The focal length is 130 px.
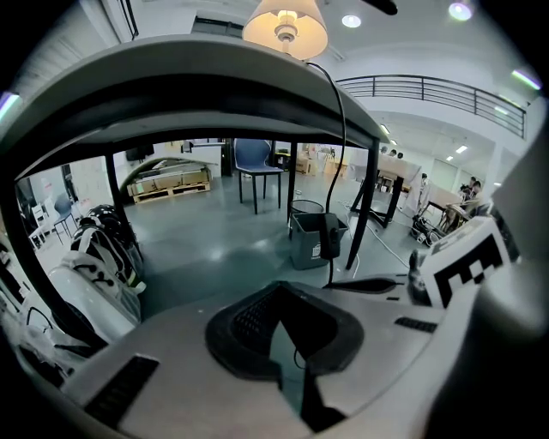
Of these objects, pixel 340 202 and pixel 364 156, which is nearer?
pixel 364 156

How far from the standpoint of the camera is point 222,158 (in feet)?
8.937

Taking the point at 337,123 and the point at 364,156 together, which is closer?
the point at 337,123

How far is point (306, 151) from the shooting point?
3847 millimetres

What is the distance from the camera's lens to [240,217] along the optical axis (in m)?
1.204

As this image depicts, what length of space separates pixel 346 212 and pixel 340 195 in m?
0.660

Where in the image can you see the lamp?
(284, 26)

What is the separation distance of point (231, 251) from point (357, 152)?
1.523 meters

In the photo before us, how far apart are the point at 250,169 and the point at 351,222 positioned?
1.178m

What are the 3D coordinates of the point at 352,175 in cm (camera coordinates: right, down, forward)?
(85.7, -48.6, 131.6)

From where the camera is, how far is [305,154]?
380.5cm

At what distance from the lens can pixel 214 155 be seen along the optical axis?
239.1 cm

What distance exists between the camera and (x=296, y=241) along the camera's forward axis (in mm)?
664

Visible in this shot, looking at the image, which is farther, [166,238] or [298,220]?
[166,238]

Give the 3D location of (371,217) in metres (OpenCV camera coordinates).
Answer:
(1.215, -0.008, 1.442)

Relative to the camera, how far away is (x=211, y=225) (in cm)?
104.2

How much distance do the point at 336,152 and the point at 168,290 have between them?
18.064 ft

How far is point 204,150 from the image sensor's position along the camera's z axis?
224.4 cm
